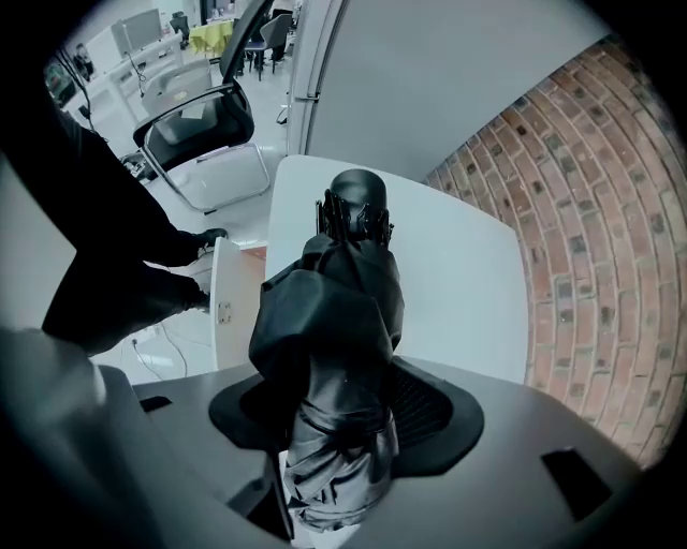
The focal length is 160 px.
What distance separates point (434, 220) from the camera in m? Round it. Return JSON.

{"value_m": 0.22}

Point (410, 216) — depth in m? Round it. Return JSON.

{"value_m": 0.20}

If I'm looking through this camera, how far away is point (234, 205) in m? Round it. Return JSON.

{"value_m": 0.77}

